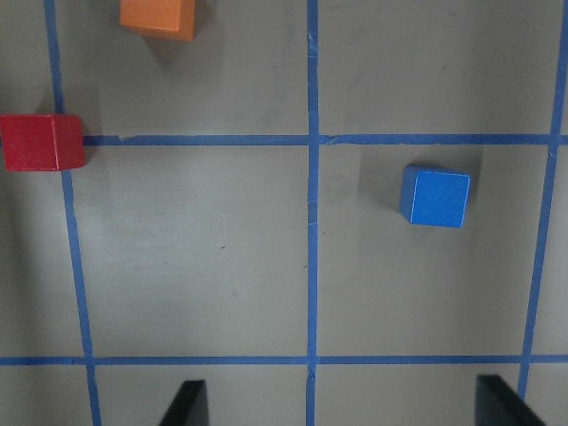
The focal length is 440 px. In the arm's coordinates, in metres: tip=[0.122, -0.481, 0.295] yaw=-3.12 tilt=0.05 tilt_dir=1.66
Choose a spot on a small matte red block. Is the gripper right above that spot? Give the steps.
Small matte red block: at (39, 142)
Where the gripper would land: (316, 236)
Offset right in the picture: about -0.243 m
Offset up in the picture: about 0.099 m
Picture right, in the arm's axes = (cos(yaw), sin(yaw)) = (cos(-3.12), sin(-3.12)) = (-1.000, -0.022)
Picture up, in the arm's axes = (-sin(yaw), cos(yaw)) = (0.022, -1.000)
Move = offset right * picture right + offset up * picture up = -0.243 * (-1.000, -0.022) + 0.099 * (0.022, -1.000) = (0.245, -0.094) m
Goal = tip + move = (0.122, -0.481) + (0.245, -0.094) = (0.367, -0.575) m
Length of the move = sqrt(0.245^2 + (-0.094)^2) = 0.262 m
Lined up (within 0.02 m)? 0.262 >= 0.02, so no
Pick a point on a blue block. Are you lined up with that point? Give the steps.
Blue block: at (433, 192)
Where the gripper would land: (316, 236)
Offset right in the picture: about 0.104 m
Offset up in the picture: about 0.048 m
Picture right, in the arm's axes = (cos(yaw), sin(yaw)) = (cos(-3.12), sin(-3.12)) = (-1.000, -0.022)
Picture up, in the arm's axes = (-sin(yaw), cos(yaw)) = (0.022, -1.000)
Move = offset right * picture right + offset up * picture up = 0.104 * (-1.000, -0.022) + 0.048 * (0.022, -1.000) = (-0.103, -0.050) m
Goal = tip + move = (0.122, -0.481) + (-0.103, -0.050) = (0.019, -0.531) m
Length of the move = sqrt((-0.103)^2 + (-0.050)^2) = 0.114 m
Lined up (within 0.02 m)? 0.114 >= 0.02, so no
